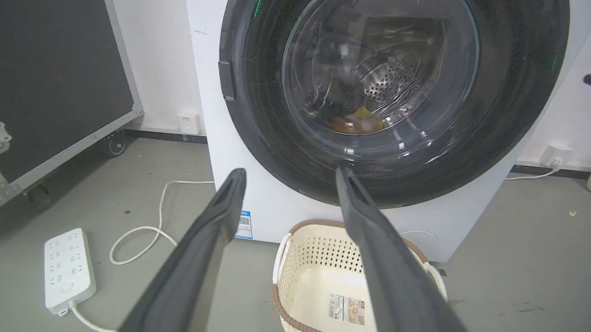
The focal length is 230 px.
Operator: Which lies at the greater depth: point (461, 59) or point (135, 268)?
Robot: point (135, 268)
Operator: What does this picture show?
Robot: A gripper's two dark fingers reach toward a white front-loading washing machine with a cream basket on the grey floor in front of it and a white power strip off to the left.
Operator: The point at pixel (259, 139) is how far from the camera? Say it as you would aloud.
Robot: four hundred seventeen millimetres
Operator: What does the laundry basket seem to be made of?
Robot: Plastic
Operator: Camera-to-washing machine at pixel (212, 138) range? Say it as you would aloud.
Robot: four hundred sixty-four millimetres
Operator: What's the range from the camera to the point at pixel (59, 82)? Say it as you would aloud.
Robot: six hundred ninety-two millimetres
